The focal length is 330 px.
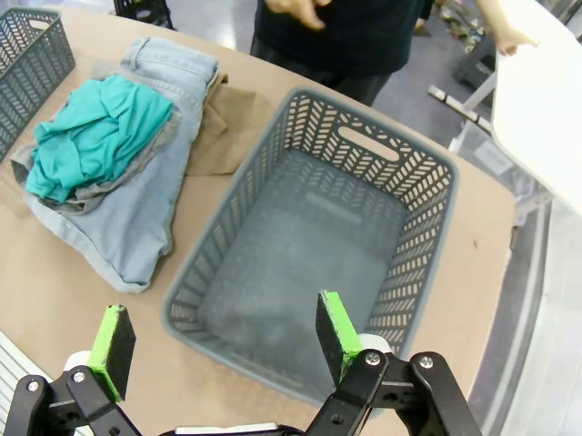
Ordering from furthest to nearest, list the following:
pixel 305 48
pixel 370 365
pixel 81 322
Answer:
pixel 305 48
pixel 81 322
pixel 370 365

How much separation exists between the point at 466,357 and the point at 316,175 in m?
0.320

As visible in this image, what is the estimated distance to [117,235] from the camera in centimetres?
36.1

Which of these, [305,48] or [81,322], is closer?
[81,322]

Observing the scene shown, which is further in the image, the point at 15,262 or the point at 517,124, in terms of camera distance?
the point at 517,124

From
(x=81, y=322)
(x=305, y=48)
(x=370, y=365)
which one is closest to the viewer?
(x=370, y=365)

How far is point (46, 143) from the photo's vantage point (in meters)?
0.308

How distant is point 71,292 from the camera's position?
37.0 cm

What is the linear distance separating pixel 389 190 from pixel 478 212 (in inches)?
5.97

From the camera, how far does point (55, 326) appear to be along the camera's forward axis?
35.4 centimetres

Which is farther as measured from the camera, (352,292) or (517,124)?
(517,124)

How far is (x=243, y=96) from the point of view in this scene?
1.483 ft

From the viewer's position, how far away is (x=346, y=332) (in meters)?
0.108

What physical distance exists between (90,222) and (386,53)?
1.793ft

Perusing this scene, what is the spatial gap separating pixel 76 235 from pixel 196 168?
0.181 meters

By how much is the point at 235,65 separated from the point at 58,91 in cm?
31.6

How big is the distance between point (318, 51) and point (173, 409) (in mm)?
603

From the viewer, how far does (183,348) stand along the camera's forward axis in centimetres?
38.0

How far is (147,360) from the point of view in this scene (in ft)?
1.230

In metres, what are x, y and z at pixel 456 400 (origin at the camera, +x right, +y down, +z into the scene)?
(0.045, 0.049, 0.074)

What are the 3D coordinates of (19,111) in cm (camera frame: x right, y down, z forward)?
(-43.7, -18.0, 37.5)

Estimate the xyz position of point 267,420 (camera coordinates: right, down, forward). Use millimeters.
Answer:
(-30, 233, 343)

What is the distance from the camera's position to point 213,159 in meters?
0.431
